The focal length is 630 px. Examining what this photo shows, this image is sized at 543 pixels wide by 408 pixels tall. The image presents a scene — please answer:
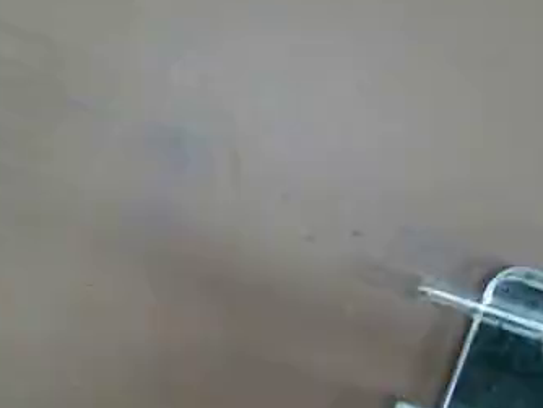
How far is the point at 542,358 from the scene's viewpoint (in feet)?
1.61

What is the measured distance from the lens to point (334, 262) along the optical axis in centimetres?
49.0

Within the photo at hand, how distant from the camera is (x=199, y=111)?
1.599ft

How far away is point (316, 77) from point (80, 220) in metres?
0.21

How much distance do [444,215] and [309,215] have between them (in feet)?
0.34

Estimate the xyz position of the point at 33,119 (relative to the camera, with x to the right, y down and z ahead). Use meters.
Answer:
(-0.182, -0.064, 0.490)

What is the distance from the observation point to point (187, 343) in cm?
49.5

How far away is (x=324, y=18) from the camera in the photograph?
0.48 metres

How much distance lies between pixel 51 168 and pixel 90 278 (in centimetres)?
9.1

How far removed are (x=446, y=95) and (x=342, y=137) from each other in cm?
8.5

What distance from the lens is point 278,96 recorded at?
0.49 m

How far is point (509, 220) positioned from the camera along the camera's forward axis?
19.15 inches

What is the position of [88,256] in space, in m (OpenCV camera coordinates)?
(-0.143, 0.041, 0.493)

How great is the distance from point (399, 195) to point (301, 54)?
0.13 meters

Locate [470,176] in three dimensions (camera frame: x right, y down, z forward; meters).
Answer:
(0.153, -0.021, 0.486)

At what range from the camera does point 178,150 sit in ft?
1.60

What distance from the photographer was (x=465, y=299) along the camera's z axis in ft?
1.60

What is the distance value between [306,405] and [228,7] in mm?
315
